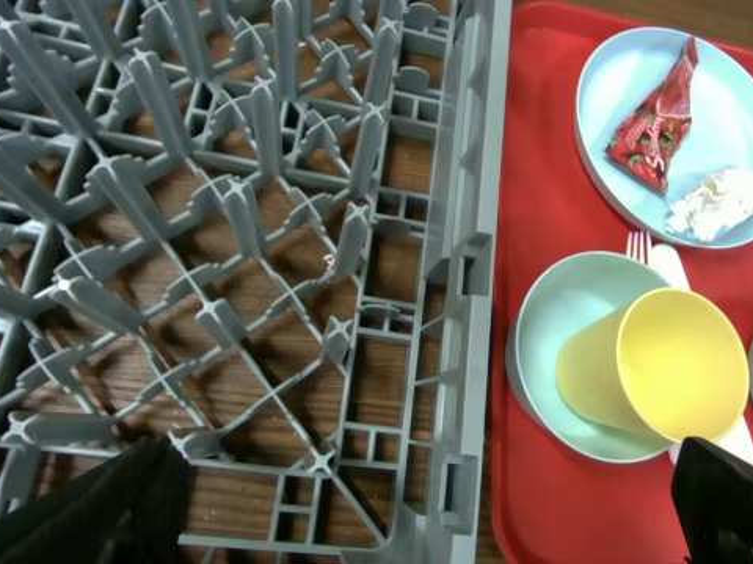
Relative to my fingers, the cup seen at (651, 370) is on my right.
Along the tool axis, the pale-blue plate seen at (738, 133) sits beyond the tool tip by 14.0in.
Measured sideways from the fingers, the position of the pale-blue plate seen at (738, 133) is 9.9in right.
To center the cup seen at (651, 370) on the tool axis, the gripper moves 5.0in right and 4.0in down.
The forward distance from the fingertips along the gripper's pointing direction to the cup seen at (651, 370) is 6.7in.
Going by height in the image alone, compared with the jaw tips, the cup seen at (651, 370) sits higher.
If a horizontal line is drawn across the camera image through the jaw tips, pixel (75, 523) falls below it.
